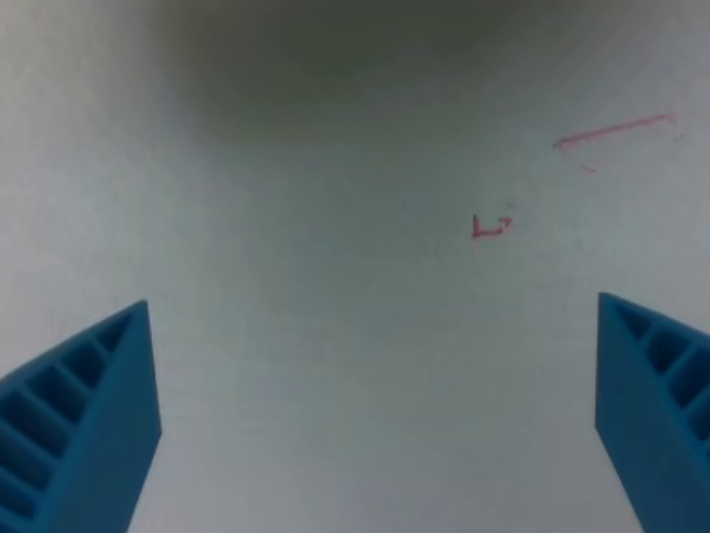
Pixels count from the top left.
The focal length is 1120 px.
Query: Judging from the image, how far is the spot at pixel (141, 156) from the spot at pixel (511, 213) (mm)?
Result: approx. 109mm
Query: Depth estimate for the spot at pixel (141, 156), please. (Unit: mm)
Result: approx. 322mm
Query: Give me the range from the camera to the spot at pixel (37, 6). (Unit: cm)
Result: approx. 30.3cm
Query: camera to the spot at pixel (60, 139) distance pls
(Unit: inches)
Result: approx. 12.6in
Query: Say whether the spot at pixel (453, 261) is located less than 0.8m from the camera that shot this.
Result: yes
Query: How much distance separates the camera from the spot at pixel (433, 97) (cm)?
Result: approx. 31.7cm
